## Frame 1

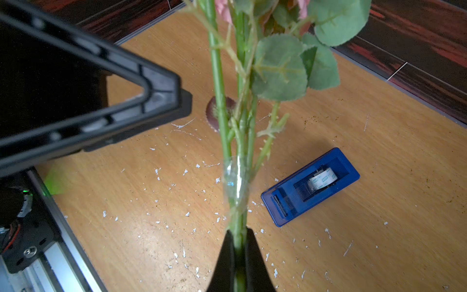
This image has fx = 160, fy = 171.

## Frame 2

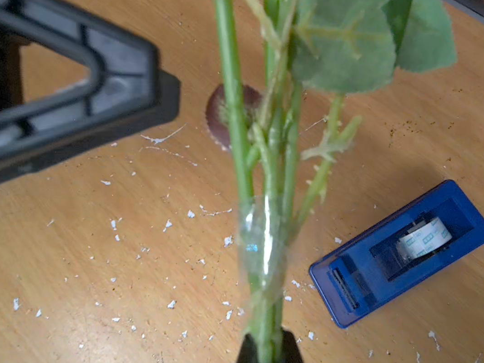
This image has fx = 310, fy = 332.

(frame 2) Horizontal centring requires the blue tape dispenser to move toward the left.
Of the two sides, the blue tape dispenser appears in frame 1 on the right.
